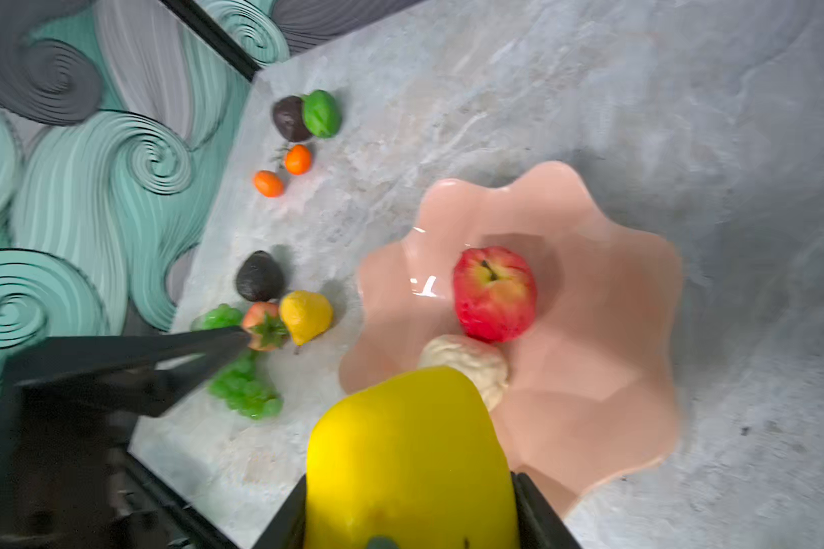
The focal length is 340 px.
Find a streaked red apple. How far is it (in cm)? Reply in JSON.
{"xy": [495, 291], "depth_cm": 23.8}
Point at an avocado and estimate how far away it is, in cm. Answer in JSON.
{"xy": [260, 282], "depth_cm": 43.4}
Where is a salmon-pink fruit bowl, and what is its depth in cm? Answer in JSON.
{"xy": [586, 414], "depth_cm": 23.3}
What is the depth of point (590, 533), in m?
0.236
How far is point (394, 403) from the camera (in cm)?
8.3
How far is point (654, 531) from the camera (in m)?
0.220
